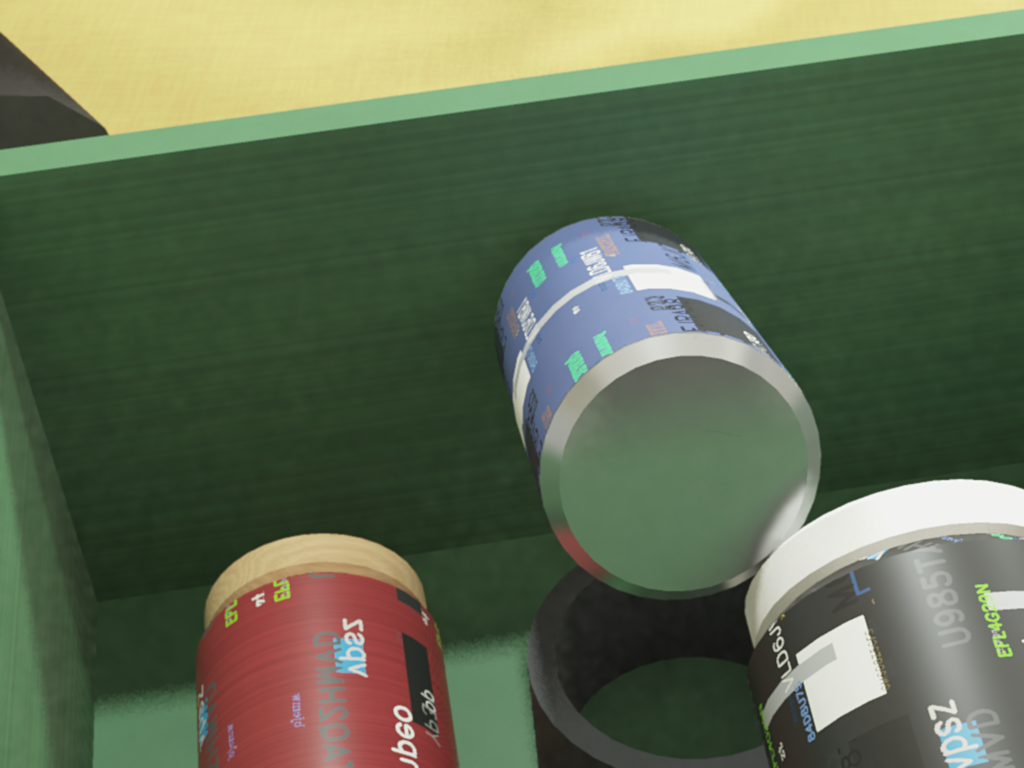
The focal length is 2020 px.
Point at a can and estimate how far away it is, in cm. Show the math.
Position in the image: (652, 411)
Edge pixels: (538, 490), (753, 328)
Span in the image = √((753 - 538)² + (490 - 328)²) = 269 px
Actual span ≈ 6.5 cm
Distance = focal length · actual span / span in the image = 2020 · 6.5 / 269 = 48.8 cm
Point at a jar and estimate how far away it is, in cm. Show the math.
Position in the image: (322, 662)
Edge pixels: (197, 651), (442, 651)
Span in the image = 442 - 197 = 245 px
Actual span ≈ 6.8 cm
Distance = focal length · actual span / span in the image = 2020 · 6.8 / 245 = 56.1 cm
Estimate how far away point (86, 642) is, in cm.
62.0
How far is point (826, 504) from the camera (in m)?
0.659
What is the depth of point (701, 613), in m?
0.601
